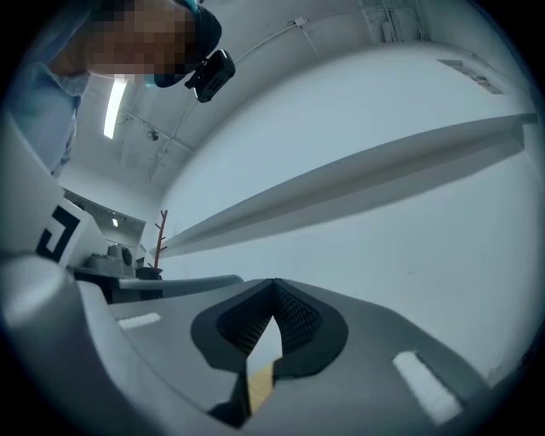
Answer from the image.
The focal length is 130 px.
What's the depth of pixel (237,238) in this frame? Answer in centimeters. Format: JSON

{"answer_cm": 78.9}

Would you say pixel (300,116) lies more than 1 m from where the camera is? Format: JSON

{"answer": false}

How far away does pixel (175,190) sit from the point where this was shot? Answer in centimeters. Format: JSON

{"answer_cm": 174.1}

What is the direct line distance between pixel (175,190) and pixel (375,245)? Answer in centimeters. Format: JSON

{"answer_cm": 241.1}

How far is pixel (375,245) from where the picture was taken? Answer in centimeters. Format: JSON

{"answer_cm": 38.2}

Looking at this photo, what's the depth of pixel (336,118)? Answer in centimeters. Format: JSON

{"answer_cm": 46.3}

